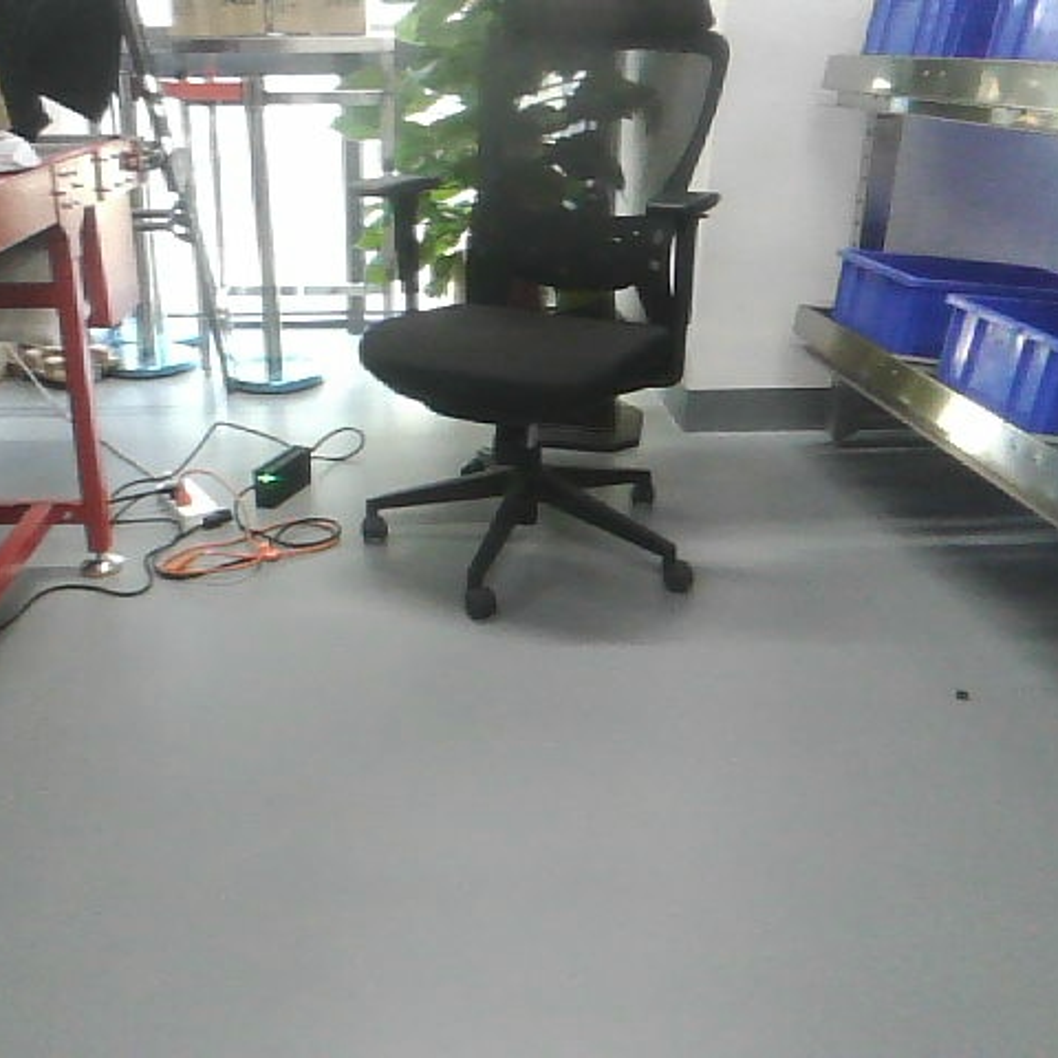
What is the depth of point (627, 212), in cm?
210.5
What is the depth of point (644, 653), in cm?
184.6
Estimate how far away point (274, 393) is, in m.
3.260
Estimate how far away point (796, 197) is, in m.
2.591
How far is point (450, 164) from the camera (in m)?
2.971
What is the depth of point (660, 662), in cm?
184.8
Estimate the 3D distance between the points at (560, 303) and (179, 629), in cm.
100.4
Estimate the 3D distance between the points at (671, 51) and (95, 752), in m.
1.637
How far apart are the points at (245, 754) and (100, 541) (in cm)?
70.2
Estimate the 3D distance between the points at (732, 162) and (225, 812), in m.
1.924
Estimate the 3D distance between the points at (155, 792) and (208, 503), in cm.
99.0
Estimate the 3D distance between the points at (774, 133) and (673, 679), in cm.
145.9
